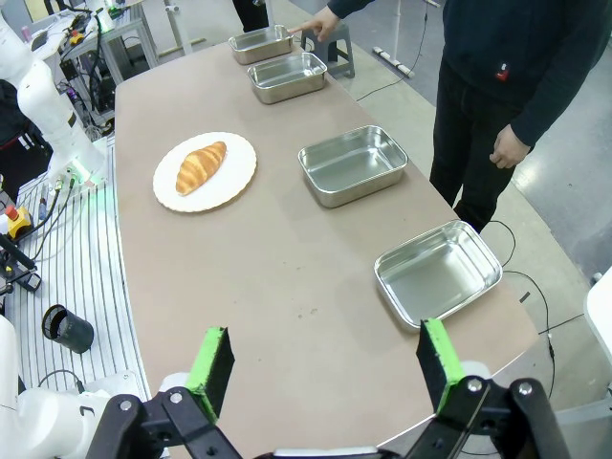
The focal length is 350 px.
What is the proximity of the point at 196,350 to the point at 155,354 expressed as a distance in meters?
0.072

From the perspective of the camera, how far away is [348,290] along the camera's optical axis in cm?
52.8

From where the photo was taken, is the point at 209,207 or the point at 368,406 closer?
the point at 368,406

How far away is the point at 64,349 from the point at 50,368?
64 mm

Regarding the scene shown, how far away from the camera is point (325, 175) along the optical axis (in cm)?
65.6

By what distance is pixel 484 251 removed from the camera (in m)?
0.500

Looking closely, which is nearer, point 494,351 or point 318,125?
point 494,351

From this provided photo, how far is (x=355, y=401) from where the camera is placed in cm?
43.6

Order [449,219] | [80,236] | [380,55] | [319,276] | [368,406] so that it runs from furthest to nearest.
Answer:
[380,55] → [80,236] → [449,219] → [319,276] → [368,406]

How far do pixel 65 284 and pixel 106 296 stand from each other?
0.509 ft

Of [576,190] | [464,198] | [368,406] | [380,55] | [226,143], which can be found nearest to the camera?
[368,406]

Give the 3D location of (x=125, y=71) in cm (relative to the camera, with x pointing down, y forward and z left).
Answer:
(-129.3, 223.4, 141.8)

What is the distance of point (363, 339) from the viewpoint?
1.586 ft

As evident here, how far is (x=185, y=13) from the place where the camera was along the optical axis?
2817 mm

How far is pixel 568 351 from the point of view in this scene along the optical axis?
46.50 inches

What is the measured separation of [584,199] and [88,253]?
96.68 inches

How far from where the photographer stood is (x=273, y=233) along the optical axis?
0.595 metres

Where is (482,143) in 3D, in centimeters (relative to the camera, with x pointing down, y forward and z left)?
(-26.5, 88.2, -50.5)

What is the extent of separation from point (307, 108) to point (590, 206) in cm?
192.8

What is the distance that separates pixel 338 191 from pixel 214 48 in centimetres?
80.7

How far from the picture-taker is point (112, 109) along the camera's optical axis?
7.034 ft

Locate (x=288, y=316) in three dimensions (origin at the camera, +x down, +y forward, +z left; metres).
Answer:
(0.122, 0.512, 0.028)

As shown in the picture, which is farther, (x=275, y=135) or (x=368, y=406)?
(x=275, y=135)
